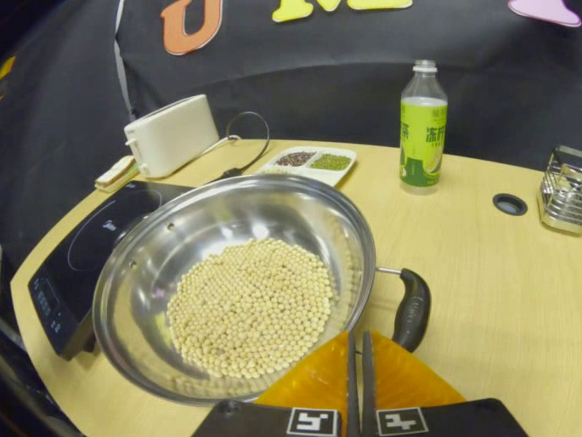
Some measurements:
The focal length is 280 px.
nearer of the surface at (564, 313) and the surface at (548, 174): The surface at (564, 313).
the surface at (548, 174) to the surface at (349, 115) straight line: 0.489 m.
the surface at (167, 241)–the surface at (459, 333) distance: 0.332 m.
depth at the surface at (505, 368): 0.141 m.
